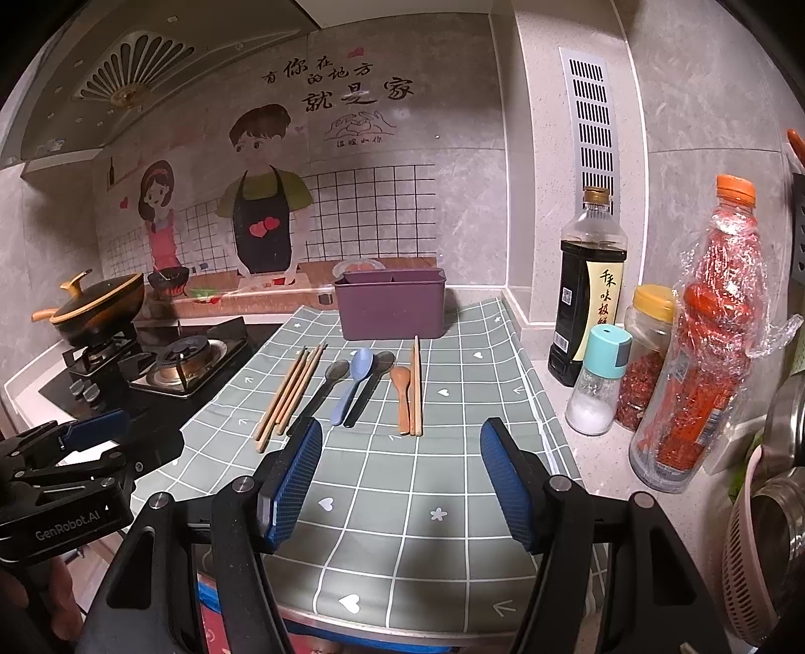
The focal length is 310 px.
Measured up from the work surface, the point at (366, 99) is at 47.1 centimeters.
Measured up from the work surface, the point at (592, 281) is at 14.9 centimeters.
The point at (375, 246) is 14.4 centimeters above the work surface.
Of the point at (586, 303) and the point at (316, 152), the point at (316, 152) is higher.
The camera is 23.2 centimeters above the work surface.
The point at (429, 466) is 0.0 centimeters above the work surface.
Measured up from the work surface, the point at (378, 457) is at 0.0 centimeters.
